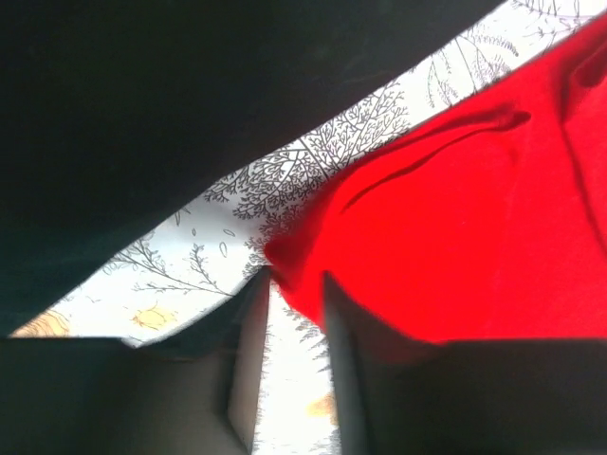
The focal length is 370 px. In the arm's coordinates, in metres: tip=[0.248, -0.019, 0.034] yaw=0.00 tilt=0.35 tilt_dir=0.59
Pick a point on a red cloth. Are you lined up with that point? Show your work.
Red cloth: at (465, 231)
Spot straight below the gripper: (280, 244)
Offset right in the image ≈ 0.092 m
Offset up in the image ≈ -0.008 m, ignoring height (the point only appears above the landing spot because of the viewpoint)
Image right, in the arm's axes = (cos(yaw), sin(yaw)) = (cos(0.00), sin(0.00)) = (1.000, 0.000)
Image up, in the arm's axes = (-sin(yaw), cos(yaw)) = (0.000, 1.000)
Move = offset right × image right + offset up × image up = 0.092 × (1.000, 0.000) + (-0.008) × (0.000, 1.000) = (0.092, -0.008) m
Goal = tip + move = (0.248, -0.019) + (0.092, -0.008) = (0.340, -0.027) m
Length of the move = √(0.092² + (-0.008)²) = 0.092 m
Lined up (within 0.02 m)? 0.092 ≥ 0.02, so no
